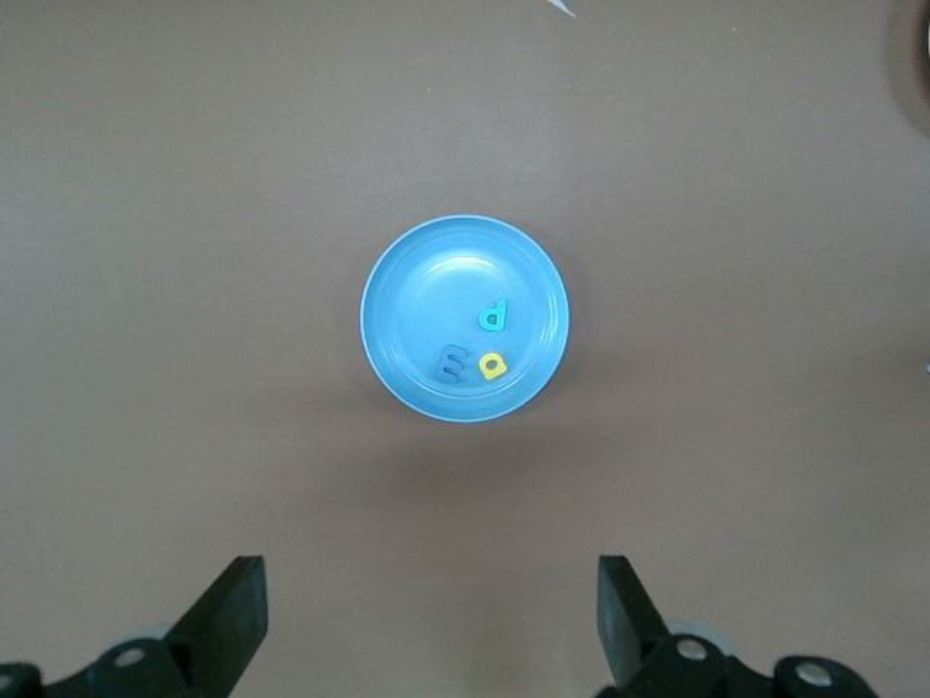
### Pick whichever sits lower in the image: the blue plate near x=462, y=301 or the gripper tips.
The gripper tips.

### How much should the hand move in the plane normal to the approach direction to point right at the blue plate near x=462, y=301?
0.1 inches to the right, then 3.2 inches up.

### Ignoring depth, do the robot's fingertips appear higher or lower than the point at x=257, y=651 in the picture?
Higher.

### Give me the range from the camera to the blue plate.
Approx. 21.7 inches.

